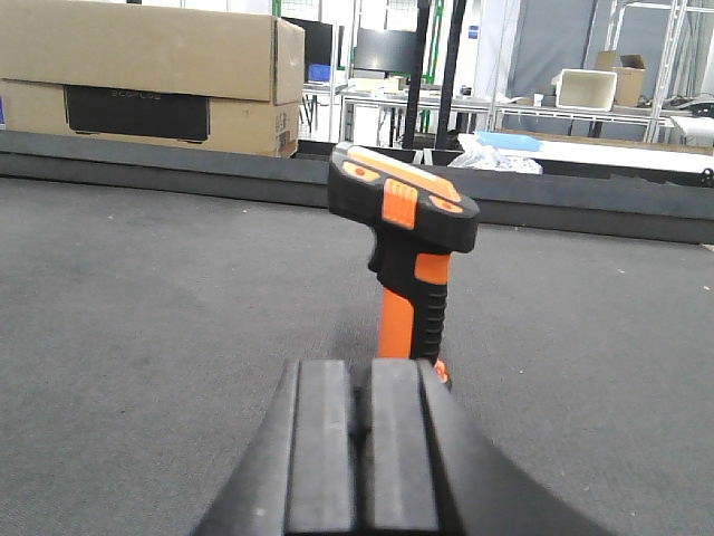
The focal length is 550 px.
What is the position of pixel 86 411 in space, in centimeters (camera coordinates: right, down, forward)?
(-18.7, 11.1, 38.4)

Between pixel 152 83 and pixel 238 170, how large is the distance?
20.3 cm

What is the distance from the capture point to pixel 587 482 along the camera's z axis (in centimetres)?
34.8

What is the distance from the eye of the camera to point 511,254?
30.17 inches

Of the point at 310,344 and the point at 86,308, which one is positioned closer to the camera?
the point at 310,344

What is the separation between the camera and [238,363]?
456mm

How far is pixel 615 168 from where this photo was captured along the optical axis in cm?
188.6

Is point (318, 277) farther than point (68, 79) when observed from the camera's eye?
No

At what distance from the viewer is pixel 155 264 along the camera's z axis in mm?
646

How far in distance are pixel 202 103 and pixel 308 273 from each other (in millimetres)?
450

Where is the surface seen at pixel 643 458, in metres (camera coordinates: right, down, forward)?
(0.194, 0.140, 0.373)

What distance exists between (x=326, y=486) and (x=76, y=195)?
0.94 metres

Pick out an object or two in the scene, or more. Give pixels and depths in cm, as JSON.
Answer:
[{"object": "scanner", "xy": [407, 223], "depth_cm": 33.2}, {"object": "big box", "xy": [157, 73], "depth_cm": 92.2}]

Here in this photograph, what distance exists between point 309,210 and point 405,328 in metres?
0.56

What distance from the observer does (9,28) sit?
910 mm

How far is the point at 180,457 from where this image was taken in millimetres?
349

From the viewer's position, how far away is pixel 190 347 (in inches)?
18.69
